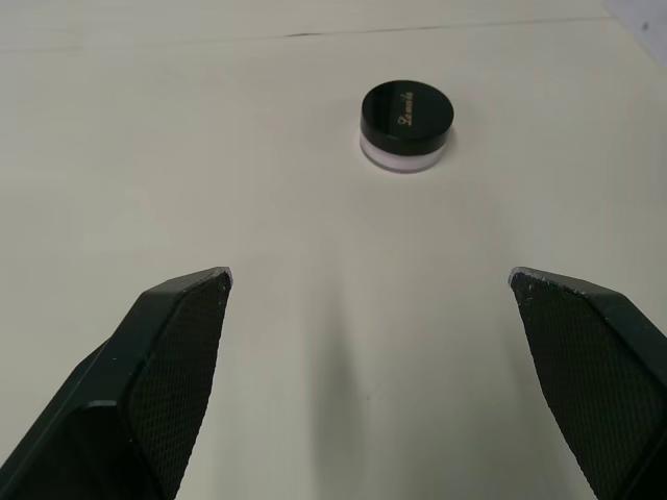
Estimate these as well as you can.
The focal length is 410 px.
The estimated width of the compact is 48 millimeters.
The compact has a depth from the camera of 233 millimeters.
